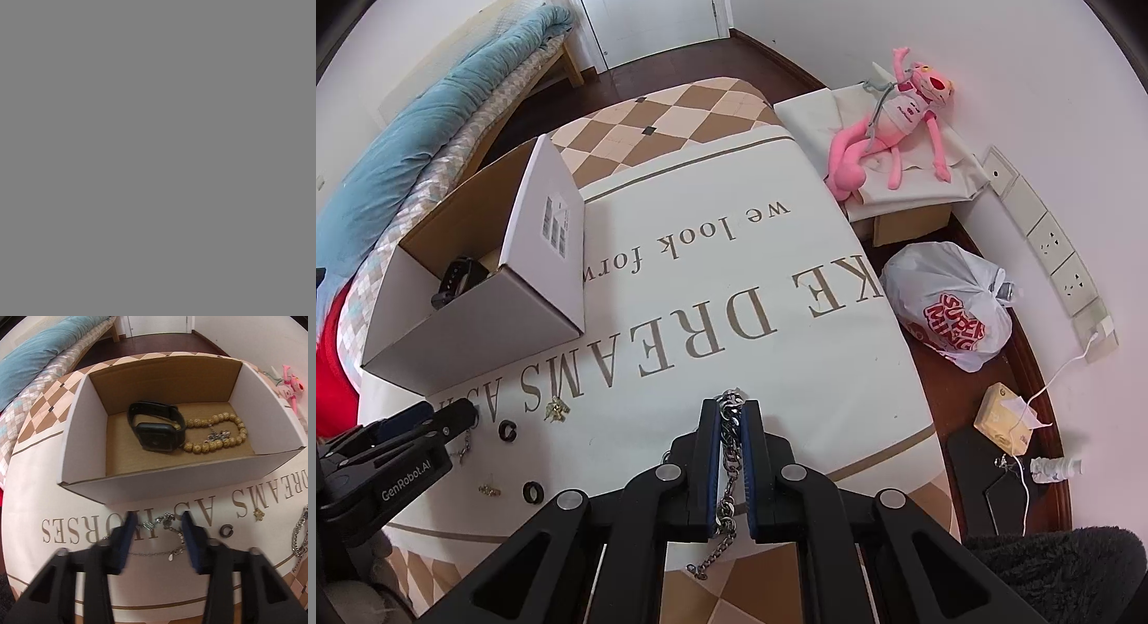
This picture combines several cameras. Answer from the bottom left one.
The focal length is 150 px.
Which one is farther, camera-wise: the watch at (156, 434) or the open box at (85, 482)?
The watch
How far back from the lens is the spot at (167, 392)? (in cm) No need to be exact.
16 centimetres
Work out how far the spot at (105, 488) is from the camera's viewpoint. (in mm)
83 millimetres
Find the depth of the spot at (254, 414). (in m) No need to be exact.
0.13 metres
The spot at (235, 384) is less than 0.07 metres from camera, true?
Nope
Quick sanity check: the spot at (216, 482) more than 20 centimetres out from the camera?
Nope
